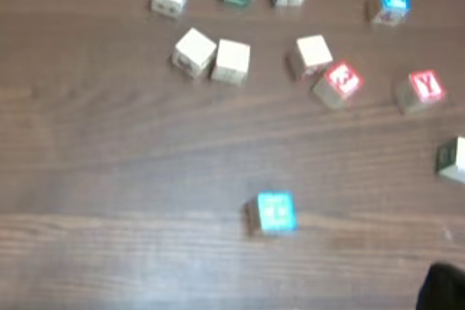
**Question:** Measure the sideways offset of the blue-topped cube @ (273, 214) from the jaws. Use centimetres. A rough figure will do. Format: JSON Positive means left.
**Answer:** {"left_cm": -9}

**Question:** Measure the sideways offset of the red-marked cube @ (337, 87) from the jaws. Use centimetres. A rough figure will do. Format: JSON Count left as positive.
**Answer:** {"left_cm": -17}

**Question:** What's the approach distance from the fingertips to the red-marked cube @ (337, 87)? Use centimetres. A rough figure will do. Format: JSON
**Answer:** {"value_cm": 36}

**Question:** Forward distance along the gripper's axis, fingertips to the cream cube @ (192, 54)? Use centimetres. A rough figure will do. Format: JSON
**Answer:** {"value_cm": 37}

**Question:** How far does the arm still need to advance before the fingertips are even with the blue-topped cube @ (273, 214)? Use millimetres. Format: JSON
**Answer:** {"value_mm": 254}

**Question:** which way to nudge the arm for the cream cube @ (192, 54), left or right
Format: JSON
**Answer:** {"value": "right"}

